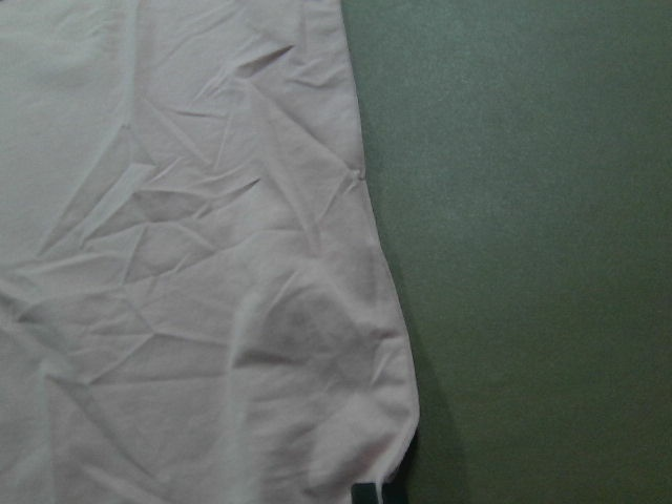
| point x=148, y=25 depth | 26.2 cm. |
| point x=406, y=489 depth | 16.1 cm. |
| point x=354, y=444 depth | 16.7 cm. |
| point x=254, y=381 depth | 18.2 cm. |
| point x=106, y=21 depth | 27.0 cm. |
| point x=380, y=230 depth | 19.6 cm. |
